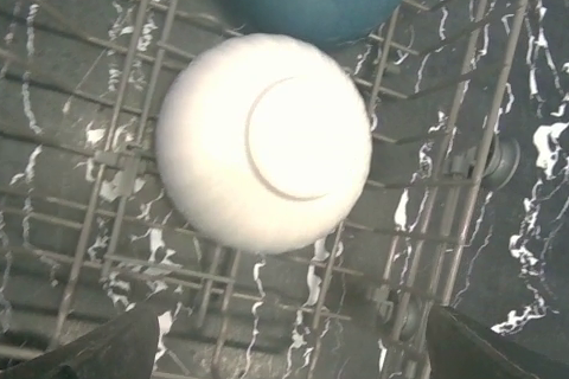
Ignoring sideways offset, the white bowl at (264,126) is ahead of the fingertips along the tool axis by 10.6 cm.
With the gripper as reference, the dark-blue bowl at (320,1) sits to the right.
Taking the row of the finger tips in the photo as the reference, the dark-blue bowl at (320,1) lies above it.
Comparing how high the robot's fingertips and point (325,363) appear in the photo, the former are higher.
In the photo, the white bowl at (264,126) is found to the left of the gripper.
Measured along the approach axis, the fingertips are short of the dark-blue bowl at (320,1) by 17.7 cm.
